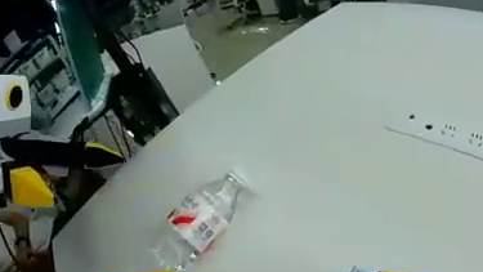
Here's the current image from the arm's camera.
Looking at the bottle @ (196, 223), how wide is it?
Approximately 5.9 centimetres.
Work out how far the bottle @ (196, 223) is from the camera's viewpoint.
Maybe 29.0 centimetres.
